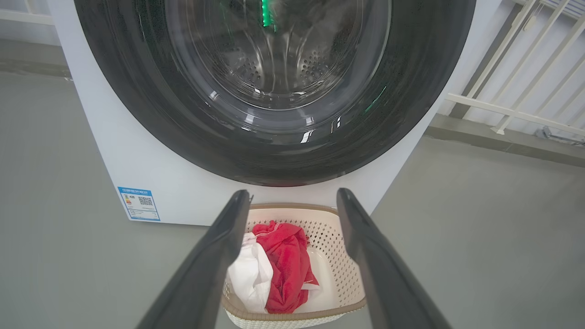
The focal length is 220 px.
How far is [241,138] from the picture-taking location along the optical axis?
0.369 m

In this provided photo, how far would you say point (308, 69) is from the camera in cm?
36.6

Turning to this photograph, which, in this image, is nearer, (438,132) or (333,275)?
(333,275)

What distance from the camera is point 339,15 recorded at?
0.310m

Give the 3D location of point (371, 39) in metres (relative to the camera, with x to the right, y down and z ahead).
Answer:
(0.113, -0.170, 0.313)

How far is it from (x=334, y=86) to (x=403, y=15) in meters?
0.135

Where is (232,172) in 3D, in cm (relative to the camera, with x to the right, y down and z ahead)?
(-10.5, 2.4, 39.3)

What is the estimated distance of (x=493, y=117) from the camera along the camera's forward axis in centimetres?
129.1

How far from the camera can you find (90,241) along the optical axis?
481 millimetres

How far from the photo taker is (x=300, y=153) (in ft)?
1.244

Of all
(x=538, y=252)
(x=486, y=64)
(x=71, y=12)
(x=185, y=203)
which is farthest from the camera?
(x=486, y=64)

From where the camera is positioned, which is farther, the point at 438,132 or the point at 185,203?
the point at 438,132

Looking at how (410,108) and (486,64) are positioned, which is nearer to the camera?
(410,108)

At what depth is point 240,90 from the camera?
0.381 meters

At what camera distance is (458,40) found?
0.899ft

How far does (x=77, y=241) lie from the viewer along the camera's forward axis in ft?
1.553

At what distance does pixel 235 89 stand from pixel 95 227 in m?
0.478

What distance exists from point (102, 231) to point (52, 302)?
0.513ft

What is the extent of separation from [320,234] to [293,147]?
27.1 centimetres

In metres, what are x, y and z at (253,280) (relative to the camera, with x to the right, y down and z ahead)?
(-0.064, 0.204, 0.368)

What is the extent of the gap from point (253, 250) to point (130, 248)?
1.012ft

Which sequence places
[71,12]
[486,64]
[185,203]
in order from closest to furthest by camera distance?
1. [71,12]
2. [185,203]
3. [486,64]

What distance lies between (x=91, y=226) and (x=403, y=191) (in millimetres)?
964
